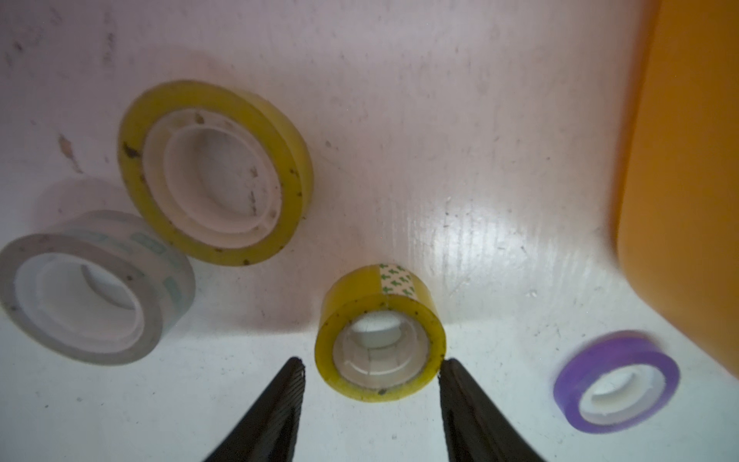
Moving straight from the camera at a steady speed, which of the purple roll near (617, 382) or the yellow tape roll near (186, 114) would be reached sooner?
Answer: The yellow tape roll.
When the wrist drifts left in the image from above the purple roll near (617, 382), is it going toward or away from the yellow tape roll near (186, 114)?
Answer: Toward.
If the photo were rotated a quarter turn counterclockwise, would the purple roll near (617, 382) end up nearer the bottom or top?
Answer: Top.
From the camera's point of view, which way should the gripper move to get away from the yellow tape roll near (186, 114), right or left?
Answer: Right.
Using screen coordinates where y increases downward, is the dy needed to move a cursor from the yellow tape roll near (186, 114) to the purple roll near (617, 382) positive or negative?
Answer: Positive.
